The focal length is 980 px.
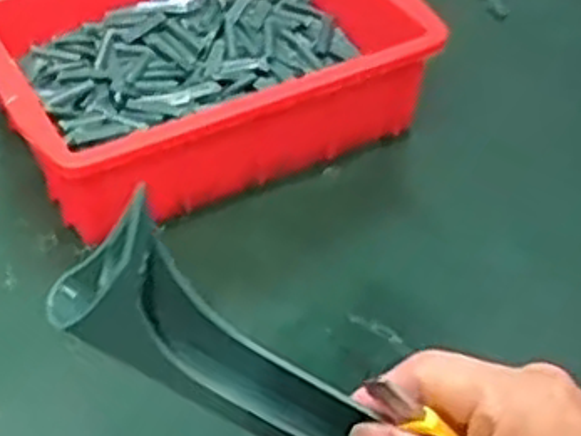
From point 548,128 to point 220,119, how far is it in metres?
0.24

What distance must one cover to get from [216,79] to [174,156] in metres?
0.11

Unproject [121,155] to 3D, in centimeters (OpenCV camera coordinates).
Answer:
(-8.8, -3.3, 49.9)

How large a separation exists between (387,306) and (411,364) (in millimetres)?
167

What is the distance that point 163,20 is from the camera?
0.64m

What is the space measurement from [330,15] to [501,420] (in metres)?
0.38

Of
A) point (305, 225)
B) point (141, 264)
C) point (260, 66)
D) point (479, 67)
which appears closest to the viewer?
point (141, 264)

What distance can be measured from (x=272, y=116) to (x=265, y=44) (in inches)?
4.22

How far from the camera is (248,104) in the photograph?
20.88 inches

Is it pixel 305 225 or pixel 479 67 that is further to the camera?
pixel 479 67

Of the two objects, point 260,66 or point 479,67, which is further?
point 479,67

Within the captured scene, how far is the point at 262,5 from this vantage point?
66.2 centimetres

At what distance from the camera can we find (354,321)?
0.52 m

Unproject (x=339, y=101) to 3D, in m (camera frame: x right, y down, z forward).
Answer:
(0.027, -0.067, 0.569)

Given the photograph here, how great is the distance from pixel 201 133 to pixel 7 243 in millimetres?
129

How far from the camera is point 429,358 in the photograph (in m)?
0.36

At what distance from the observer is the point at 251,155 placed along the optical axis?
1.859 feet

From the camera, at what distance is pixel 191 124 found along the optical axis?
1.713ft

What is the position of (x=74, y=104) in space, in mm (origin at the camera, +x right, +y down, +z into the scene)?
(-135, -71, 598)

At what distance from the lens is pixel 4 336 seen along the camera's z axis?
491 millimetres

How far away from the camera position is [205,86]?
61.3cm

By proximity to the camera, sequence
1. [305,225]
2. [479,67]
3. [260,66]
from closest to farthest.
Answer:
[305,225] → [260,66] → [479,67]
